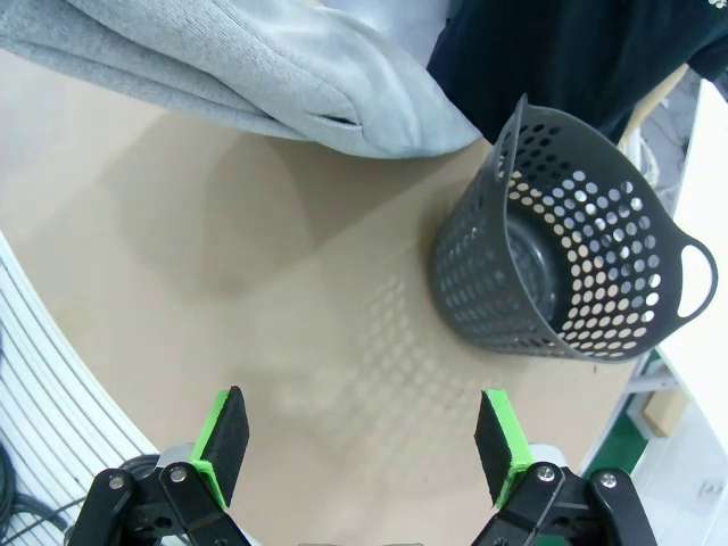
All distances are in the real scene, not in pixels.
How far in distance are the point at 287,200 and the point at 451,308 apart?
0.749 ft

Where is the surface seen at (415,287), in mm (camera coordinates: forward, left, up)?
(490, -62, -5)

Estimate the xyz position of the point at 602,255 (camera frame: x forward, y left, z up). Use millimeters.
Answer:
(456, -299, 34)

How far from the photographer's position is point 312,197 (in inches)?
19.08

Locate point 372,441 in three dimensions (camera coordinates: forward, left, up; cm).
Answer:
(43.6, -1.0, -17.7)

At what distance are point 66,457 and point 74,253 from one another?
0.781 ft

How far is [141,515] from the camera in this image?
0.08 metres

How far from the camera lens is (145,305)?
0.41 meters

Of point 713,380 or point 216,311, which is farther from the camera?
point 713,380

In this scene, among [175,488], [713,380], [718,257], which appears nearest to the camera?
[175,488]

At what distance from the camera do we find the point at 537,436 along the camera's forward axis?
0.48 m

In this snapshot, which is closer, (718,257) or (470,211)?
(470,211)

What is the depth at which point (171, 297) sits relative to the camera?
1.374 ft

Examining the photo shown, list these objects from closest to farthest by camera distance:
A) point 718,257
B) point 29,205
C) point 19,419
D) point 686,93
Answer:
point 19,419, point 29,205, point 718,257, point 686,93

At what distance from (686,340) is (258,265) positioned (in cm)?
76.1

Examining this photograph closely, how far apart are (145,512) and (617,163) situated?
48.2 cm

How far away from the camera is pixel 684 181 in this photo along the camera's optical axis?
74.8 centimetres

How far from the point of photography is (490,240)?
1.060 feet

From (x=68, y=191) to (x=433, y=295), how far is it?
47.7 cm

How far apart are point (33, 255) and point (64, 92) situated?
0.25 metres

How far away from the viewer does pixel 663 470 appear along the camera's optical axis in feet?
3.82

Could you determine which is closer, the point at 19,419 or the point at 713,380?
the point at 19,419

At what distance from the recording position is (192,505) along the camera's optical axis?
7.8 centimetres
